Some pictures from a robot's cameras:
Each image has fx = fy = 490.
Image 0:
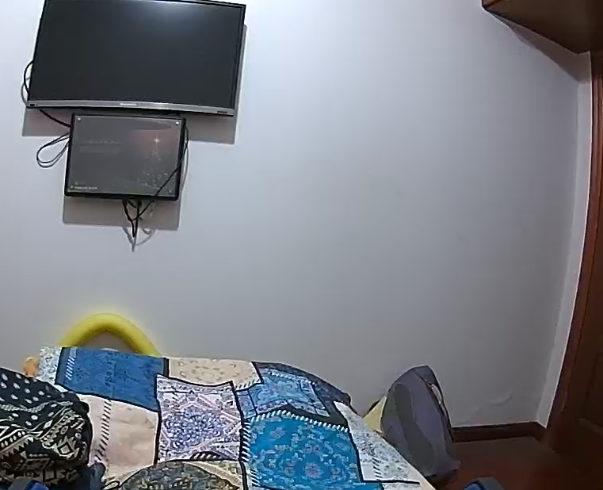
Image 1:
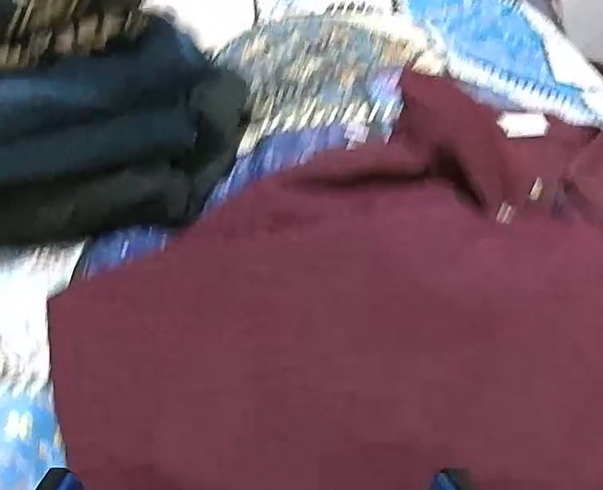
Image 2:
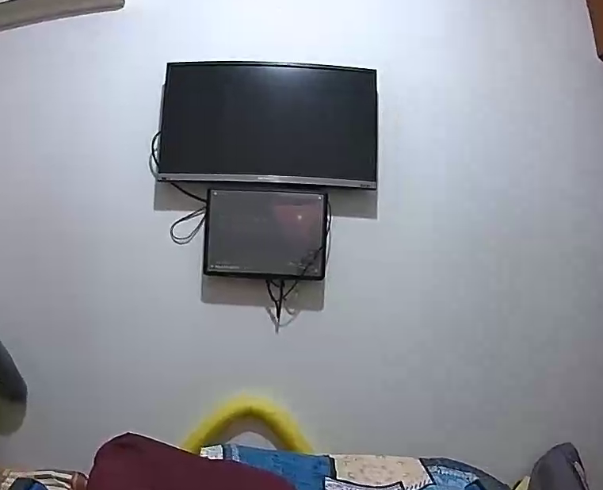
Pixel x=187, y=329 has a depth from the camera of 5.1 ft.
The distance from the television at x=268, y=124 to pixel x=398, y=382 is 3.2 ft.
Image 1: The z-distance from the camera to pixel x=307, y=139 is 1.0 ft.
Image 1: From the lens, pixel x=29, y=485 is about 0.6 ft away.
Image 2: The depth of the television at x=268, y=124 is 5.1 ft.
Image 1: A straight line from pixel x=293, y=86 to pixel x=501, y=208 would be 0.6 ft long.
